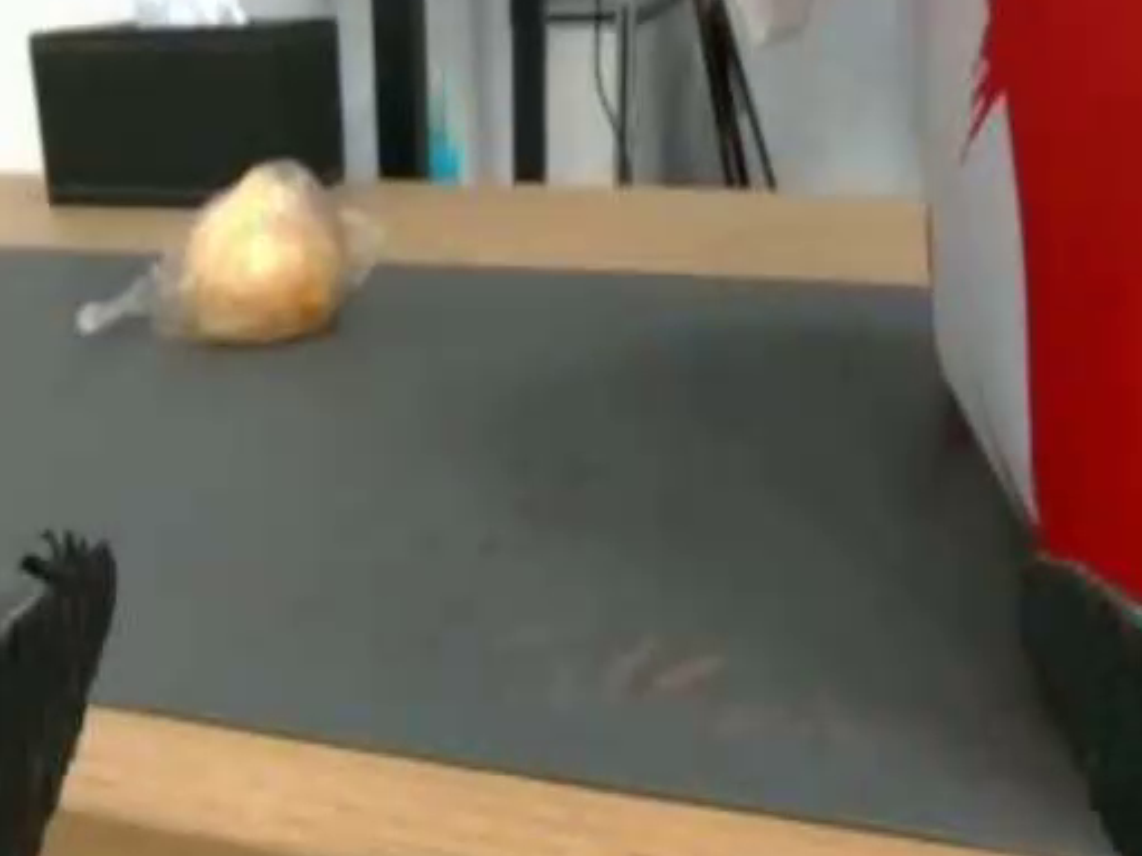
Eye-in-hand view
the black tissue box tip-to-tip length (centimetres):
23
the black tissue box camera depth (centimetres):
81
